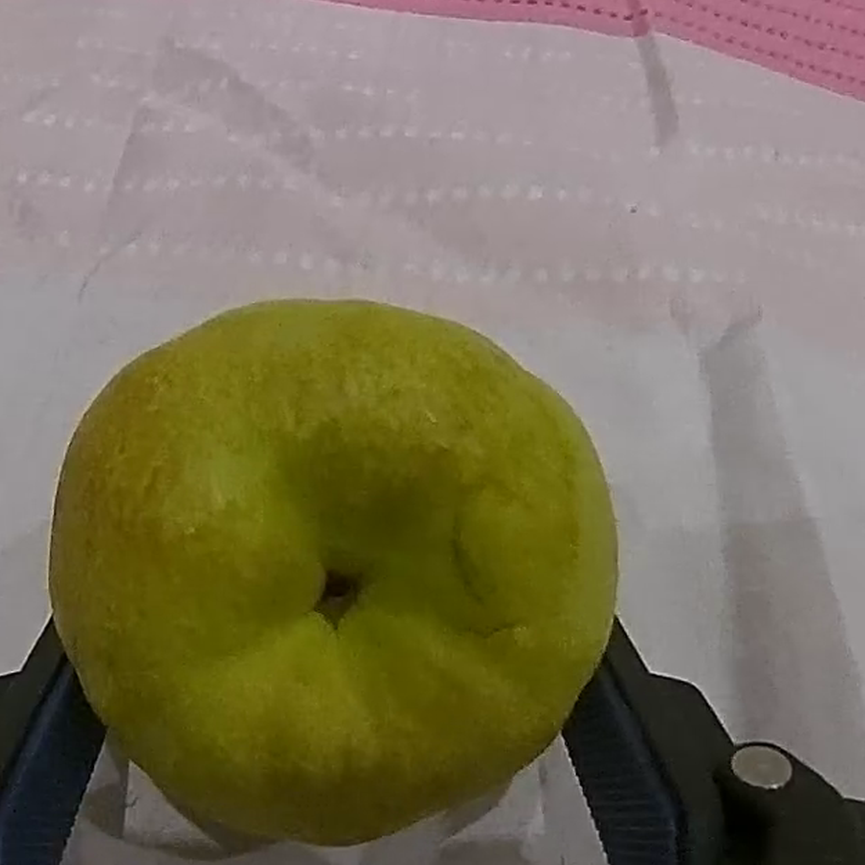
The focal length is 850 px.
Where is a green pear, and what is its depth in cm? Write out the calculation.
Position in the image: (334, 555)
Endpoints: (77, 670), (595, 451)
Apparent size = sqrt((595 - 77)^2 + (670 - 451)^2) = 562 px
Real size: about 5.8 cm
Depth = focal length * real size / apparent size = 850 * 5.8 / 562 = 8.8 cm
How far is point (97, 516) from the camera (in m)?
0.080
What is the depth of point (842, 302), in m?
0.170
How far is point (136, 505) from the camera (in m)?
0.078
